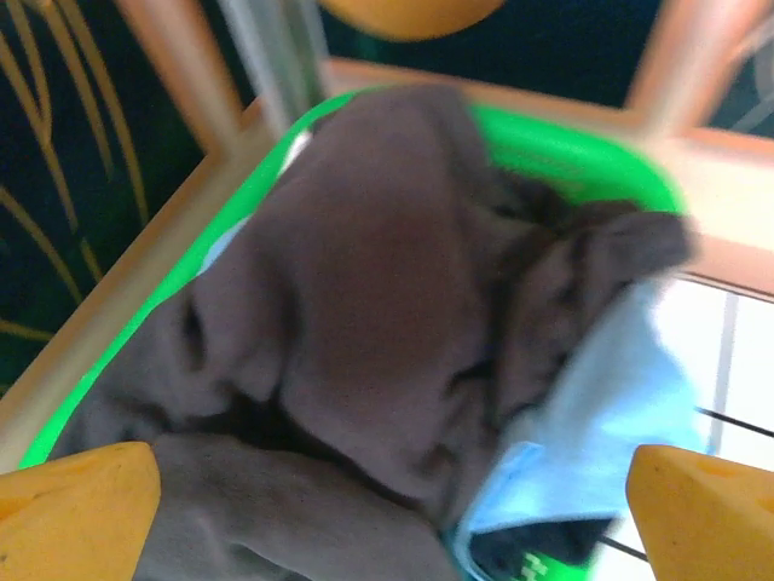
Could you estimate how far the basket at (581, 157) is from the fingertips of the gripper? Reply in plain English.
The straight-line distance between the gripper tips and the basket at (581, 157) is 27.9 cm.
